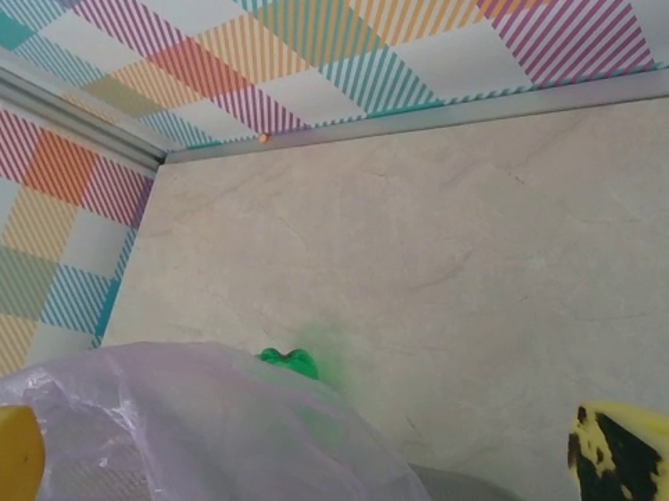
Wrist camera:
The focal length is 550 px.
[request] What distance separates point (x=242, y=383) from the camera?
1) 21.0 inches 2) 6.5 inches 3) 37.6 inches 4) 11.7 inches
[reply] 2
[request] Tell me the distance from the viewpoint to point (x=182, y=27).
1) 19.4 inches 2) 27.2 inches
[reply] 1
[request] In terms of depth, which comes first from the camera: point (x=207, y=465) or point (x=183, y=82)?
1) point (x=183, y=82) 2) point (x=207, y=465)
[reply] 2
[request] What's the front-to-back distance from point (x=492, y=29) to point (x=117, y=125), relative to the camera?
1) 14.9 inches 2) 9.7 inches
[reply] 1
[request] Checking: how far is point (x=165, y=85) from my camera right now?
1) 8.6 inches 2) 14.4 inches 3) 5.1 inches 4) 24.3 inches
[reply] 4
